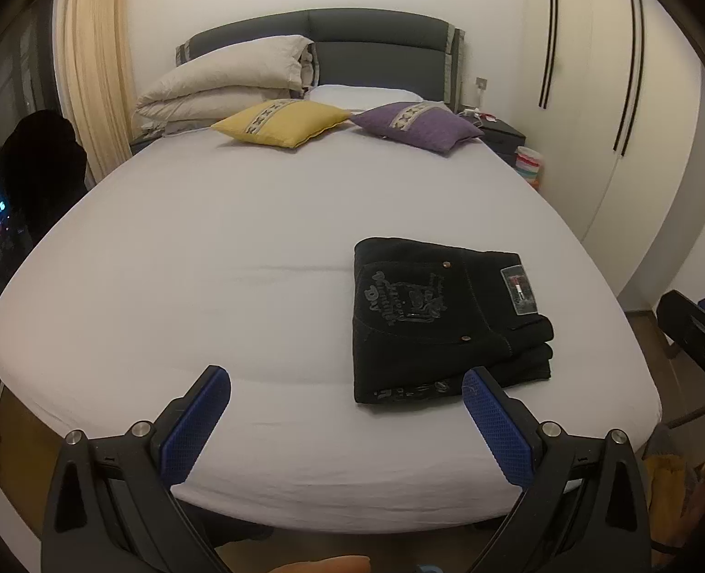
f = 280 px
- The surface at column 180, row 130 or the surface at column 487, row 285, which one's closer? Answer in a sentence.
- Of the surface at column 487, row 285 and the surface at column 180, row 130, nearest the camera position is the surface at column 487, row 285.
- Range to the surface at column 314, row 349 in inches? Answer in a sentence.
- The surface at column 314, row 349 appears at a camera distance of 12.6 inches.
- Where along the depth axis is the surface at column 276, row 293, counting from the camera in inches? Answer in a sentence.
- Looking through the camera, the surface at column 276, row 293 is about 15.1 inches away.
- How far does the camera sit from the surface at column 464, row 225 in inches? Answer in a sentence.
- The z-distance from the camera to the surface at column 464, row 225 is 21.0 inches.
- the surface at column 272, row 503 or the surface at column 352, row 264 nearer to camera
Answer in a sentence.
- Between the surface at column 272, row 503 and the surface at column 352, row 264, the one closer to the camera is the surface at column 272, row 503.
